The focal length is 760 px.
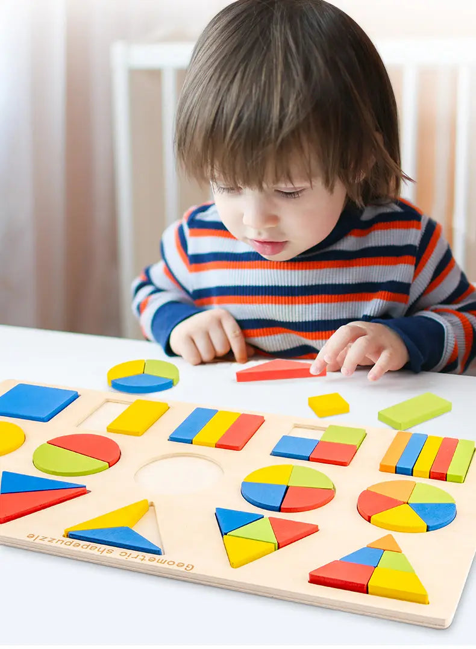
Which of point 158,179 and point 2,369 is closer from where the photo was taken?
point 2,369

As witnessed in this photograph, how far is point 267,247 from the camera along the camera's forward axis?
76 cm

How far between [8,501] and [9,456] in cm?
7

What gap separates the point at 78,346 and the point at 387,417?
1.14 ft

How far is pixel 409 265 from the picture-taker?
857 millimetres

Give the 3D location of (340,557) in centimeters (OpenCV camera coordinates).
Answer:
(6, 13, 42)

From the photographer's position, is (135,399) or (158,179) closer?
(135,399)

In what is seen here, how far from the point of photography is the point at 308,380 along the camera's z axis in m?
0.72

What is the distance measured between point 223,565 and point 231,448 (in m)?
0.14

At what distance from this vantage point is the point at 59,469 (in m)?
0.51

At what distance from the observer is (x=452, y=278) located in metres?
0.89

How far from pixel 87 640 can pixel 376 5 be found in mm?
1410

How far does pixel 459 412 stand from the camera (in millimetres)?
640

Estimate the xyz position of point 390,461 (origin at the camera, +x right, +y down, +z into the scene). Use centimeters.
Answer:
(10, 9, 52)

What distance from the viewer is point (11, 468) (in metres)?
0.52

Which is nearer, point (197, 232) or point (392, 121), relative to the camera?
point (392, 121)

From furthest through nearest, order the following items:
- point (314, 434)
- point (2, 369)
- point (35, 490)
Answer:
1. point (2, 369)
2. point (314, 434)
3. point (35, 490)

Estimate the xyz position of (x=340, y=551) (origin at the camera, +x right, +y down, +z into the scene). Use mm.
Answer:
(57, 125, 423)

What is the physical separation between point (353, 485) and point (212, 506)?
0.31 feet

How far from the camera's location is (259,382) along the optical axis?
717mm

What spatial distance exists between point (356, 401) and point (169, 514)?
0.84 ft

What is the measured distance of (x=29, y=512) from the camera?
18.3 inches

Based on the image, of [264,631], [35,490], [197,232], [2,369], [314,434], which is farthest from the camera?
[197,232]
